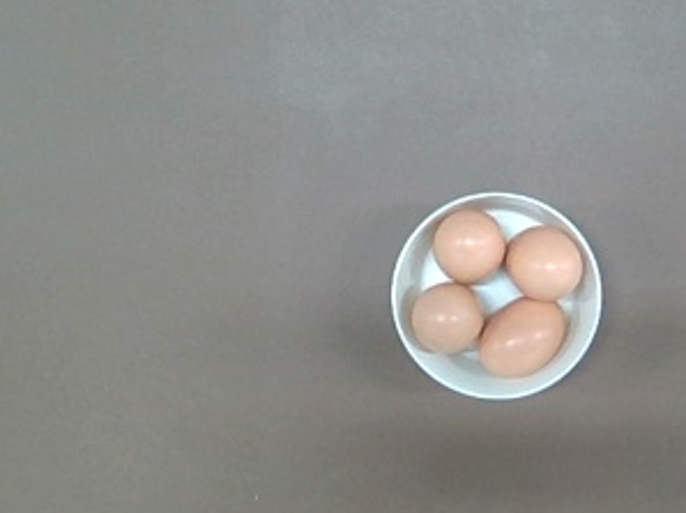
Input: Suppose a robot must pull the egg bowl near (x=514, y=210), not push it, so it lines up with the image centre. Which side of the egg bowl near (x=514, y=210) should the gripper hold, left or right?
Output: left
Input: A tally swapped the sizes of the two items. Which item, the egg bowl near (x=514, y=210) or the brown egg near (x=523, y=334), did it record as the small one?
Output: the egg bowl
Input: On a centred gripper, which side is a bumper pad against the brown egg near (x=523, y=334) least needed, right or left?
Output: left
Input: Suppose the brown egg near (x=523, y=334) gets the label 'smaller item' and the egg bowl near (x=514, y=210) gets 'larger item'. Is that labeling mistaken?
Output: no
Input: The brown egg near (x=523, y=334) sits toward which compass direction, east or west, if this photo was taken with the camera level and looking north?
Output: east
